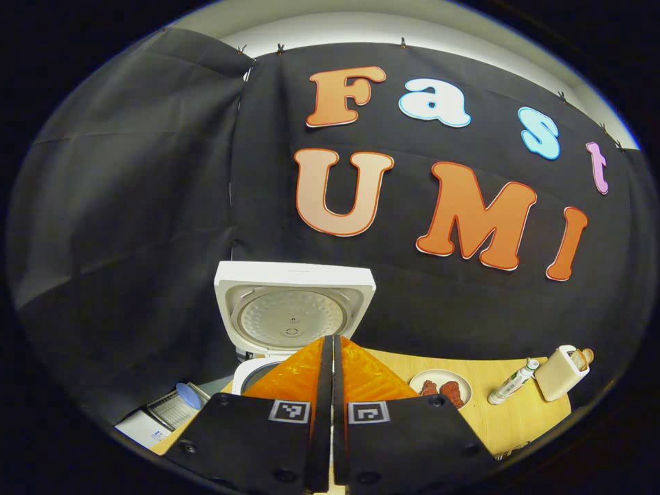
From the viewpoint of this photo, point (470, 284) is five hundred sixty-nine millimetres away.
The depth at point (481, 291) is five hundred sixty-two millimetres.
Point (297, 143) has a depth from the camera of seven hundred millimetres.
As the crow flies, point (345, 212) to point (187, 153) is five hundred seventy-nine millimetres.
The segment joining point (481, 291) and point (285, 211) has a length of seven hundred fifty-six millimetres.
Looking through the camera, point (187, 153) is about five hundred forty-six millimetres away.
Weighing point (285, 211) against point (345, 212) for camera distance, the nearer is point (345, 212).
